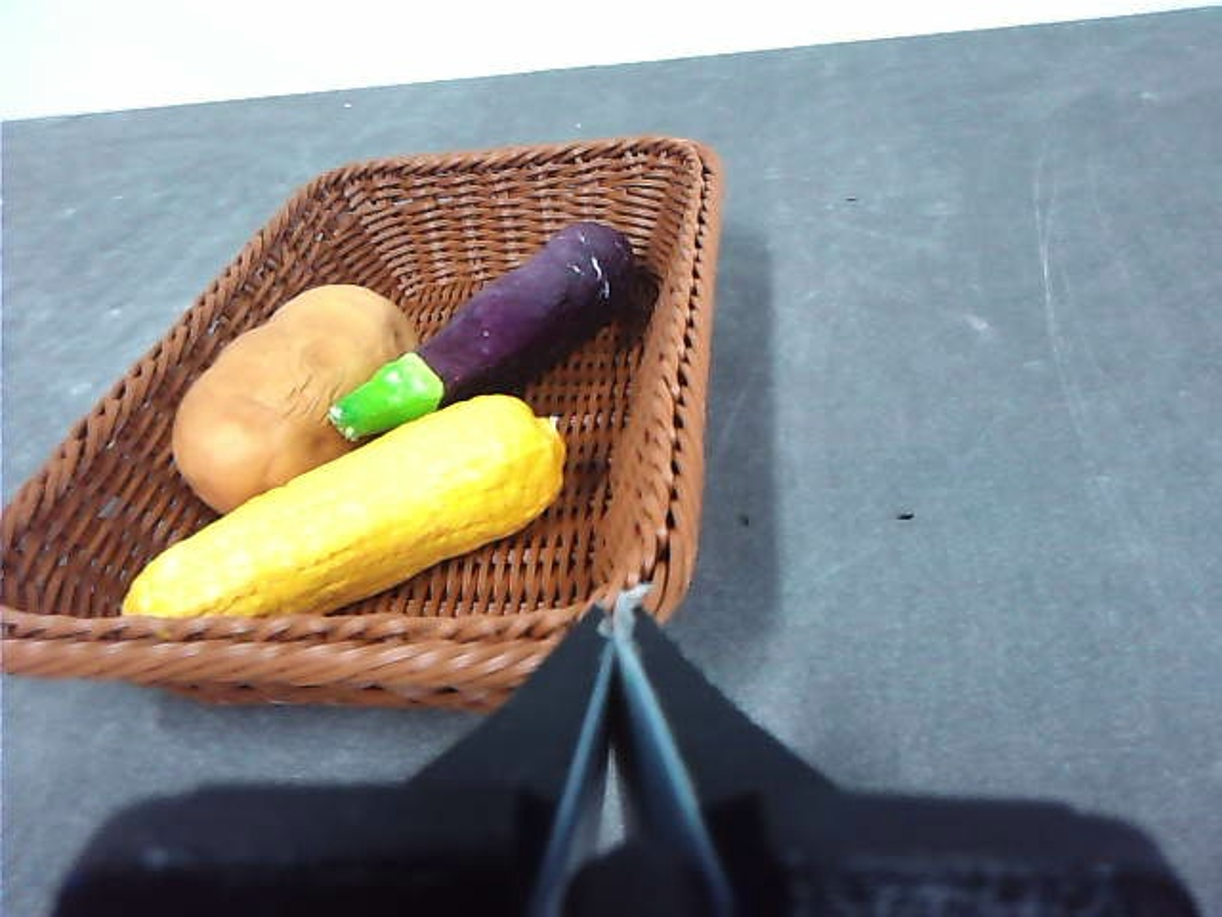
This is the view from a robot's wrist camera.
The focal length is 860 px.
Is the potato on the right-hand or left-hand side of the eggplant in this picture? left
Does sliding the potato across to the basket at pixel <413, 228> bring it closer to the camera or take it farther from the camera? farther
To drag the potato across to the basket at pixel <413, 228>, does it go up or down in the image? up
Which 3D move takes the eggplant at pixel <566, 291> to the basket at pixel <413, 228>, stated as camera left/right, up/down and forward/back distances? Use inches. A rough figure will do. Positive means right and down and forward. -3, -2, 4
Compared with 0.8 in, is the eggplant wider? Yes
